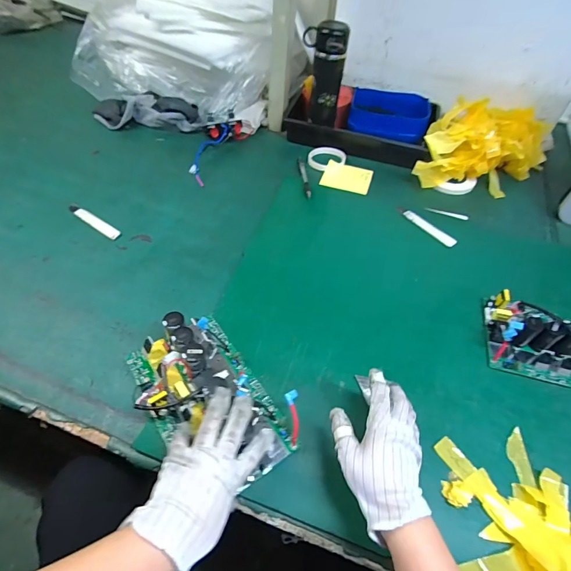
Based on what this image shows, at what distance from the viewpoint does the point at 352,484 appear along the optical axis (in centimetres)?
36.8

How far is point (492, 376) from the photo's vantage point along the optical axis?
545mm

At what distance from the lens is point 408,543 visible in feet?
1.10

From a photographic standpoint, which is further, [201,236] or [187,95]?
[187,95]

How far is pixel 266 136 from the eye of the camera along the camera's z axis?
3.068 ft

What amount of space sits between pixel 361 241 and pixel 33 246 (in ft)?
2.00

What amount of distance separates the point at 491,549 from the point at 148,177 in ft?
2.79

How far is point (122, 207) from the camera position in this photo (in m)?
0.73

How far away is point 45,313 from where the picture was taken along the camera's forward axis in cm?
57.3

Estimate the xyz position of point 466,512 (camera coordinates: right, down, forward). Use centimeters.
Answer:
(21.6, 27.1, 43.3)

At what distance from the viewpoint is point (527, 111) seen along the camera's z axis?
893 millimetres

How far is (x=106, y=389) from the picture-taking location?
0.50 metres

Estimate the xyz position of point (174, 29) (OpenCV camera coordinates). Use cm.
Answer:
(-27.6, -63.8, 90.4)

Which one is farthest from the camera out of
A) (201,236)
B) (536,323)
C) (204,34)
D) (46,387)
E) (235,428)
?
(204,34)

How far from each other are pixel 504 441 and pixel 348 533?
24.8 centimetres

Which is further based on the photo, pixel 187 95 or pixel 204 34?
pixel 187 95

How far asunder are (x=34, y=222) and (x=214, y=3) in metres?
0.69

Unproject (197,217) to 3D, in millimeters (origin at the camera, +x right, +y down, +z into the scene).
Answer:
(-177, -136, 728)

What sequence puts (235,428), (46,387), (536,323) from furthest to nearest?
1. (536,323)
2. (46,387)
3. (235,428)

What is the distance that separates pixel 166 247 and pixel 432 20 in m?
0.85

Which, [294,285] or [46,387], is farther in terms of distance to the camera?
[294,285]

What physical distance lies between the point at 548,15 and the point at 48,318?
3.782 feet

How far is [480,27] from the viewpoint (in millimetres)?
852
